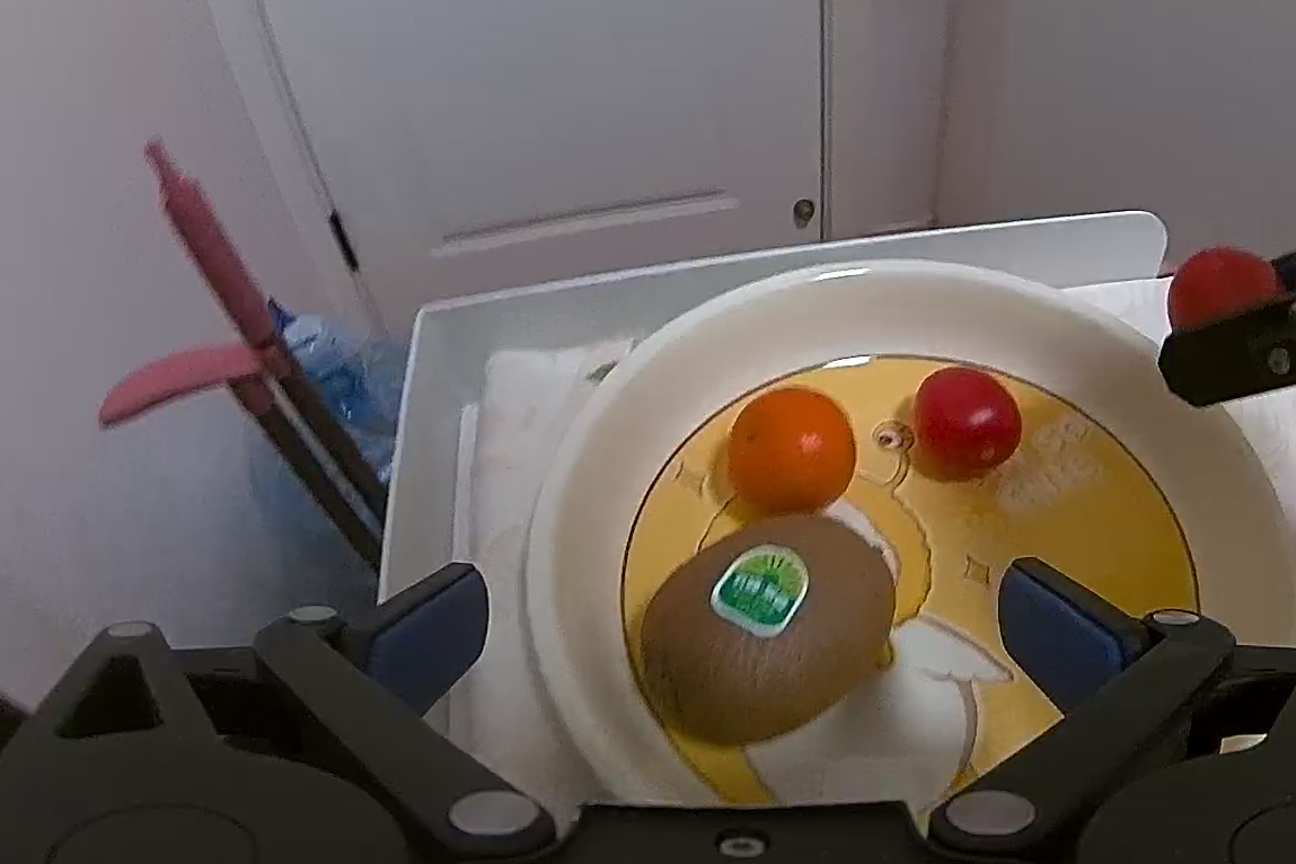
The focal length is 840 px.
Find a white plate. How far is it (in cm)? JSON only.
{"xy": [757, 334], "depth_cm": 26.3}
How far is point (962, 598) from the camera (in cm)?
21.8
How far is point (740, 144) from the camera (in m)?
1.23
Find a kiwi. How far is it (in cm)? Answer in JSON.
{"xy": [776, 619], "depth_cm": 17.5}
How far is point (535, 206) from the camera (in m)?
1.25
